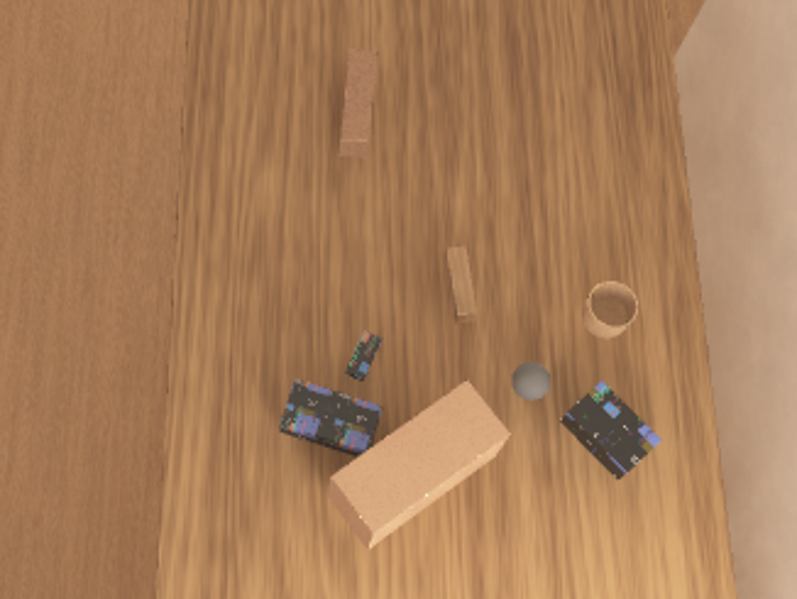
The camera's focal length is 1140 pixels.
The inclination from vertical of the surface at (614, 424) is 90°.
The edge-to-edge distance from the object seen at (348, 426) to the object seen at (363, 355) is 2.8 centimetres.
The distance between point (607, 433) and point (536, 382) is 8.6 centimetres.
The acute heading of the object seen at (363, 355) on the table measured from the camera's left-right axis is 67°.
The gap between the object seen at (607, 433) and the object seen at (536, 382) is 2.9 centimetres.
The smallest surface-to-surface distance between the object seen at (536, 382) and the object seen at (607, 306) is 7.3 centimetres.
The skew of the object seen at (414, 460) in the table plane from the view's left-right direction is 37°.
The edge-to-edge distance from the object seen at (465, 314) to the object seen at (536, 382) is 7.0 centimetres.
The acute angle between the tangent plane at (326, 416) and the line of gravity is 90°.
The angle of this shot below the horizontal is 68°.
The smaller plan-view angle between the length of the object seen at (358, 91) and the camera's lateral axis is 86°.
